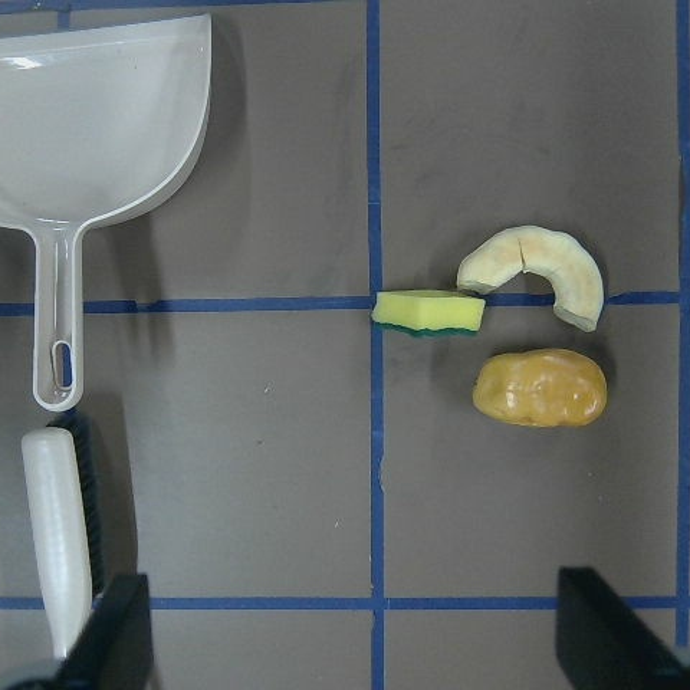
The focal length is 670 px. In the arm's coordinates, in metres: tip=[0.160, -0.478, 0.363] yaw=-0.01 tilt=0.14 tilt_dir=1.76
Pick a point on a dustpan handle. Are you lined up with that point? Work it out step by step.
Dustpan handle: at (58, 293)
Spot straight below the gripper: (335, 436)
Error right in the image ≈ -0.188 m
Error up in the image ≈ 0.108 m
Image right, in the arm's axes = (cos(yaw), sin(yaw)) = (cos(-0.01), sin(-0.01)) = (1.000, -0.010)
Image up, in the arm's axes = (-sin(yaw), cos(yaw)) = (0.010, 1.000)
Move = error right × image right + error up × image up = -0.188 × (1.000, -0.010) + 0.108 × (0.010, 1.000) = (-0.187, 0.110) m
Target = tip + move = (0.160, -0.478) + (-0.187, 0.110) = (-0.027, -0.368) m
Distance to move = √((-0.187)² + 0.110²) = 0.217 m
Lined up (within 0.02 m)? 0.217 ≥ 0.02, so no
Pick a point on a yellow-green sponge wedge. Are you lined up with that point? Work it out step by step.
Yellow-green sponge wedge: at (419, 312)
Spot straight below the gripper: (335, 436)
Error right in the image ≈ 0.060 m
Error up in the image ≈ 0.092 m
Image right, in the arm's axes = (cos(yaw), sin(yaw)) = (cos(-0.01), sin(-0.01)) = (1.000, -0.010)
Image up, in the arm's axes = (-sin(yaw), cos(yaw)) = (0.010, 1.000)
Move = error right × image right + error up × image up = 0.060 × (1.000, -0.010) + 0.092 × (0.010, 1.000) = (0.061, 0.091) m
Target = tip + move = (0.160, -0.478) + (0.061, 0.091) = (0.221, -0.387) m
Distance to move = √(0.061² + 0.091²) = 0.110 m
Lined up (within 0.02 m)? 0.110 ≥ 0.02, so no
